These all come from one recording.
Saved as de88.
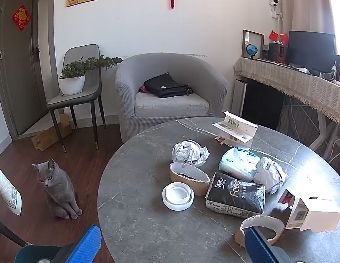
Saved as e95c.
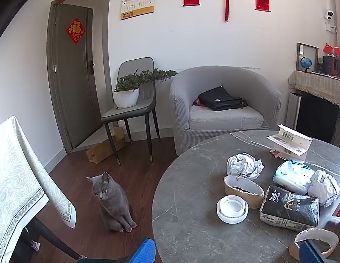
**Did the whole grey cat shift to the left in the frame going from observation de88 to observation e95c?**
no

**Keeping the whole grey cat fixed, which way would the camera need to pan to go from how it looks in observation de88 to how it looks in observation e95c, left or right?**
left

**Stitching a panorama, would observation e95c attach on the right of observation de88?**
no

